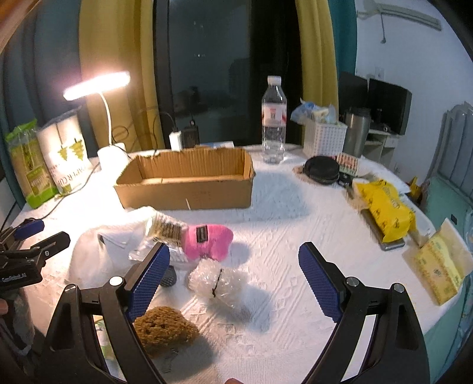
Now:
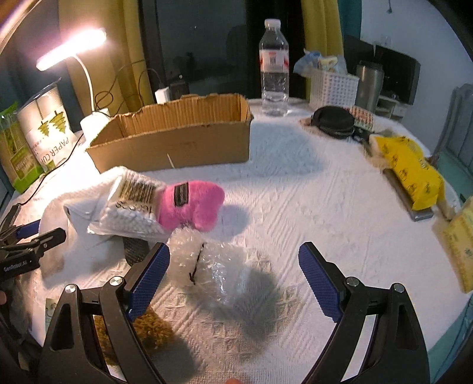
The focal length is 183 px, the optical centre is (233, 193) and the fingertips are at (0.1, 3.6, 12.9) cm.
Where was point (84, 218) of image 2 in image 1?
[120, 246]
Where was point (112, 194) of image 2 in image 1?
[148, 231]
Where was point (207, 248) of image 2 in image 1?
[224, 272]
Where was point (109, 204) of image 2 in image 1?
[147, 239]
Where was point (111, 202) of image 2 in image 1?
[148, 237]
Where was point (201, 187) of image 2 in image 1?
[216, 230]
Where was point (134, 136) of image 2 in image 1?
[158, 181]
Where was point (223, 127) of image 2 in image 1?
[233, 183]
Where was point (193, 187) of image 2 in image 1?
[211, 229]
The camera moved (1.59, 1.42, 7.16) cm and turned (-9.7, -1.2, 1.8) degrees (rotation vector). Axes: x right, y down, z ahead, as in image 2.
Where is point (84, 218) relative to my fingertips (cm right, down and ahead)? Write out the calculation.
Same point in image 1: (120, 246)
Lens distortion: too large to triangulate
Estimated depth ~ 15.8 cm
Right of the camera ~ -17.3 cm
Down from the camera ~ 2.9 cm
Offset = (right, down, depth) - fingertips = (-17.3, 2.9, 15.8) - (0.1, 3.6, 12.9) = (-17.4, -0.7, 2.9) cm
Would closing now pinch that exact spot? no
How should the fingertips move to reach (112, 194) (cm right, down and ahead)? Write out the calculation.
Same point in image 1: (148, 231)
Lens distortion: too large to triangulate
Estimated depth ~ 15.8 cm
Right of the camera ~ -12.6 cm
Down from the camera ~ 0.1 cm
Offset = (right, down, depth) - fingertips = (-12.6, 0.1, 15.8) - (0.1, 3.6, 12.9) = (-12.7, -3.5, 2.9) cm
Would closing now pinch that exact spot? no
